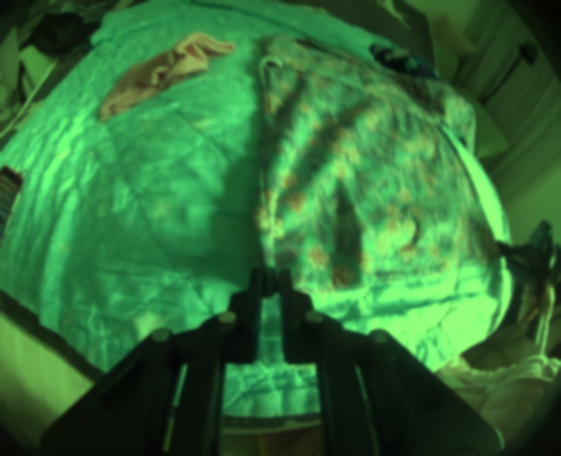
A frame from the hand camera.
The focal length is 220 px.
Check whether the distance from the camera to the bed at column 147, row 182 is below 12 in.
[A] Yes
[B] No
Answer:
[A]
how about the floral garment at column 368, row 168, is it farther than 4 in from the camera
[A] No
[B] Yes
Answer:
[B]
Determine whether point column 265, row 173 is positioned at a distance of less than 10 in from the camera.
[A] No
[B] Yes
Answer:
[B]
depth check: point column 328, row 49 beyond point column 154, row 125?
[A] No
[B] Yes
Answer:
[B]
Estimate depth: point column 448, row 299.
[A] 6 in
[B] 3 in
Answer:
[A]
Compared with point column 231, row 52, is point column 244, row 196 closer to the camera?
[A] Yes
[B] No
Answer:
[A]
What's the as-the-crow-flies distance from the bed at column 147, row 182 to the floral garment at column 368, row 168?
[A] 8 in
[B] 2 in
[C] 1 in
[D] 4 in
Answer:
[A]
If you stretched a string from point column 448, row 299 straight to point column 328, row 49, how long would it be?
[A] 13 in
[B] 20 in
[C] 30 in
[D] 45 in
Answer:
[B]
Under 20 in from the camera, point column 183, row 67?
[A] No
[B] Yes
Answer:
[B]
